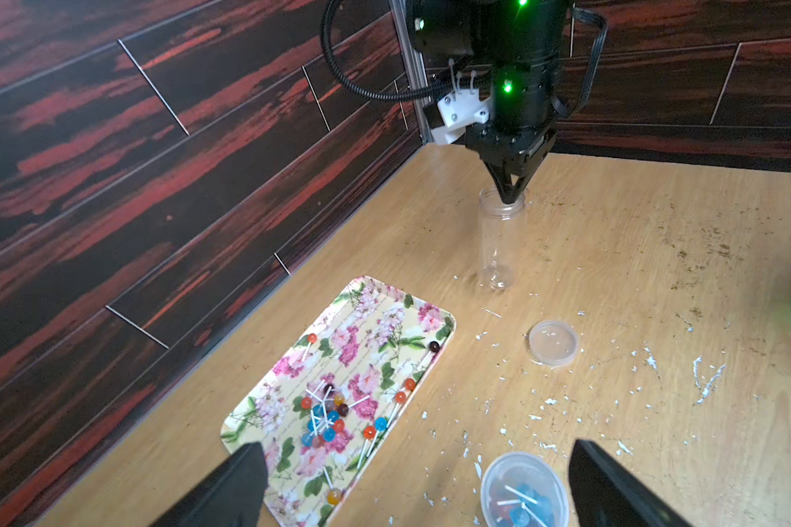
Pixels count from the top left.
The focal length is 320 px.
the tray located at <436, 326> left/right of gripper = right
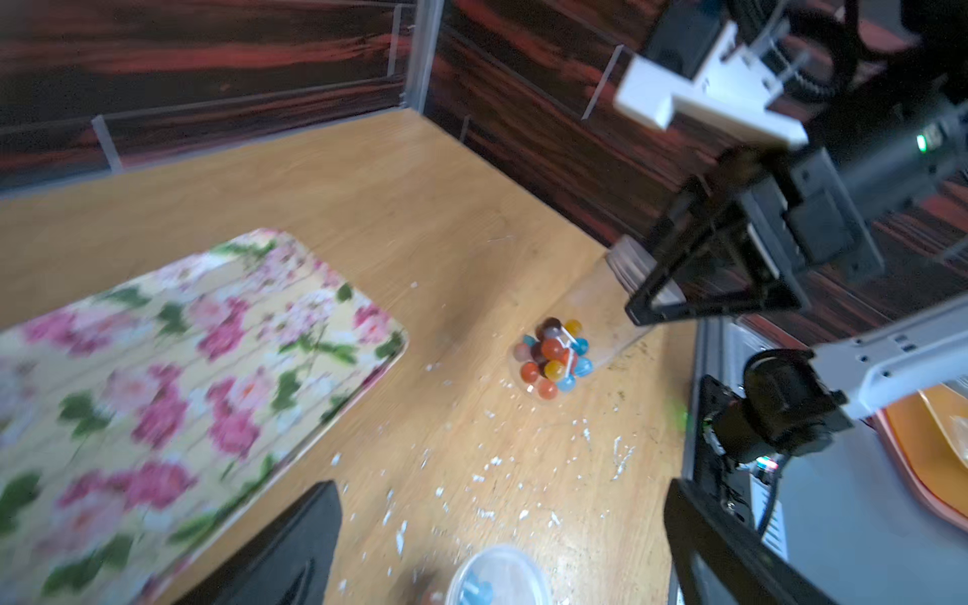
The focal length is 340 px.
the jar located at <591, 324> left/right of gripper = right
